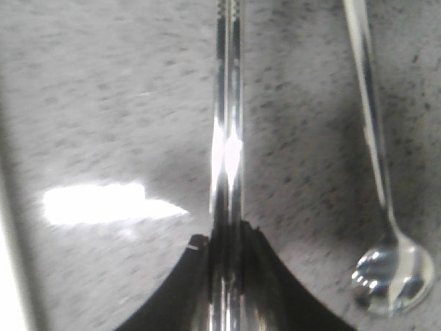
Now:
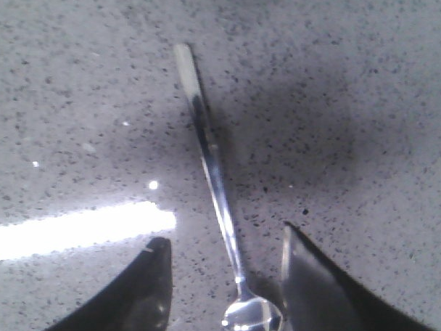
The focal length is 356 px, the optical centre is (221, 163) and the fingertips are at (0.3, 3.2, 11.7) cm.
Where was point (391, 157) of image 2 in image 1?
out of view
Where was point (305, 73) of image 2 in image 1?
out of view
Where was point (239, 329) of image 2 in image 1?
[367, 284]
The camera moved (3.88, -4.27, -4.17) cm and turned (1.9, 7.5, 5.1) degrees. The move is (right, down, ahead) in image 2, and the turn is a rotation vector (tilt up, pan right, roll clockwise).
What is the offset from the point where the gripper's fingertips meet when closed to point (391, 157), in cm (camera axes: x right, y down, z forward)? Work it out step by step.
Match in image 1: out of view, so can't triangulate
Depth by eye ≈ 20.4 cm
Right of the camera = (x - centre x) · depth / focal length = (391 - 221) · 20.4 / 356 = 9.7 cm
Down from the camera = (y - centre y) · depth / focal length = (157 - 163) · 20.4 / 356 = -0.3 cm
Offset = (right, down, depth) - fingertips = (9.7, -0.3, 20.4) - (0.3, 3.2, 11.7) = (9.4, -3.5, 8.7) cm
Would closing now pinch that exact spot? no
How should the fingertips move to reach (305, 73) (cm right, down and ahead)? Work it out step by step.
Match in image 1: out of view, so can't triangulate
Depth by eye ≈ 19.4 cm
Right of the camera = (x - centre x) · depth / focal length = (305 - 221) · 19.4 / 356 = 4.6 cm
Down from the camera = (y - centre y) · depth / focal length = (73 - 163) · 19.4 / 356 = -4.9 cm
Offset = (right, down, depth) - fingertips = (4.6, -4.9, 19.4) - (0.3, 3.2, 11.7) = (4.3, -8.1, 7.7) cm
Would closing now pinch that exact spot? no
